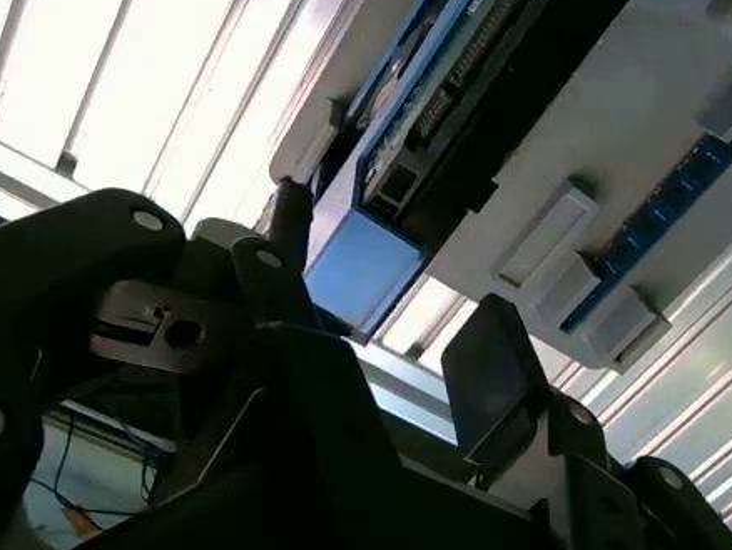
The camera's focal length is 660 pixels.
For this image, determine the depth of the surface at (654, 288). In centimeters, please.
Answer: approximately 33.3 cm
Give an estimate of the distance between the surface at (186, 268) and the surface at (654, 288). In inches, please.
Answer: approximately 11.1 in
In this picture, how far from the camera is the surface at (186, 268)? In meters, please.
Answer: approximately 0.110 m
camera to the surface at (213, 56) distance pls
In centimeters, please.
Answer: approximately 28.9 cm
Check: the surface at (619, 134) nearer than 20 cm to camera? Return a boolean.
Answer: false
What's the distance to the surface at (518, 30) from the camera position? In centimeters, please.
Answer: approximately 14.0 cm
